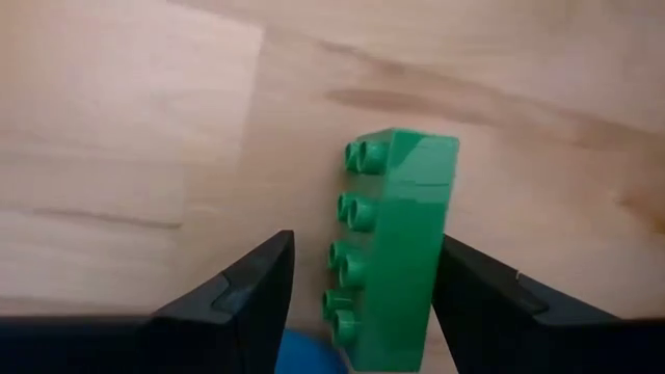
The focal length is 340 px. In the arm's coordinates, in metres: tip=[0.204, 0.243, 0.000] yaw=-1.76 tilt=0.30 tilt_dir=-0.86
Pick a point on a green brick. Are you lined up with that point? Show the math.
Green brick: pixel (400, 244)
Going straight down, the gripper lands at: (367, 246)
Error right in the image ≈ 0.003 m
Error up in the image ≈ 0.008 m
Image right, in the arm's axes = (cos(yaw), sin(yaw)) = (cos(-1.76), sin(-1.76)) = (-0.188, -0.982)
Image up, in the arm's axes = (-sin(yaw), cos(yaw)) = (0.982, -0.188)
Move = error right × image right + error up × image up = 0.003 × (-0.188, -0.982) + 0.008 × (0.982, -0.188) = (0.007, -0.004) m
Target = tip + move = (0.204, 0.243) + (0.007, -0.004) = (0.211, 0.239) m
Distance to move = √(0.007² + (-0.004)²) = 0.008 m
Lined up (within 0.02 m)? 0.008 < 0.02, so yes
